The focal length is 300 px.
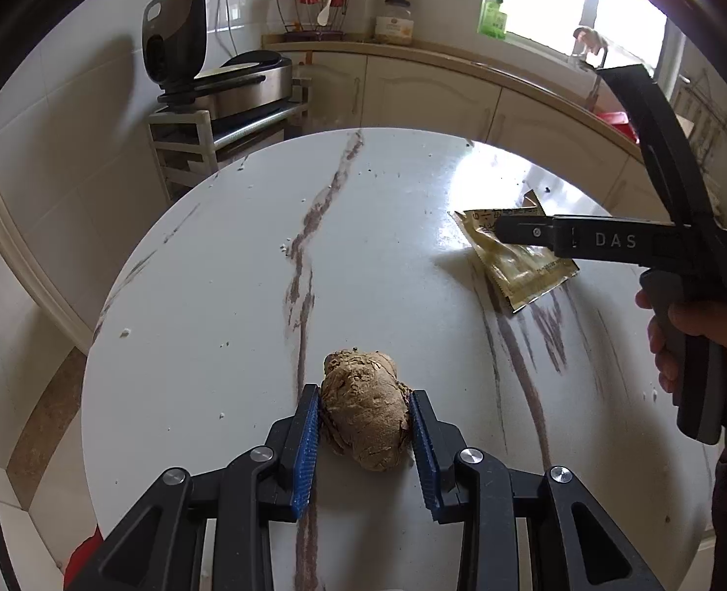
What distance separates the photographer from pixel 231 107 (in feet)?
1.947

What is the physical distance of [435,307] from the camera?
0.582 ft

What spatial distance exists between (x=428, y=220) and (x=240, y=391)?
0.592 feet

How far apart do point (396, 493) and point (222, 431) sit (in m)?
0.083

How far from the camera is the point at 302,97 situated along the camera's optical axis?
802 millimetres

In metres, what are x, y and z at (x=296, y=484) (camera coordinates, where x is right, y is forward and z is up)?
(-0.017, 0.066, -0.047)

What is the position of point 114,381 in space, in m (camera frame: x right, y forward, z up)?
(-0.141, 0.128, -0.045)

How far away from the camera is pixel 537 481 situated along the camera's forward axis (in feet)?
0.205

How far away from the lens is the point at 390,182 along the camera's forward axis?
0.876ft

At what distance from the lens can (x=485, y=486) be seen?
0.059 meters

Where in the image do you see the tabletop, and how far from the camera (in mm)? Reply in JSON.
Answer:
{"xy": [206, 272], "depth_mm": 183}

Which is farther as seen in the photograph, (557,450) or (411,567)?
(557,450)

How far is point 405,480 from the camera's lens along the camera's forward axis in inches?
4.51

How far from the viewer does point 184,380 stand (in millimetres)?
135

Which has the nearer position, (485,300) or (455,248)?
(485,300)

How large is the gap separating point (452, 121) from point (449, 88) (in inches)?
4.14

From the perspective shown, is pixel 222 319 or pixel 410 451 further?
pixel 222 319

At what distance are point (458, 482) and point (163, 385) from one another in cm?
14.5
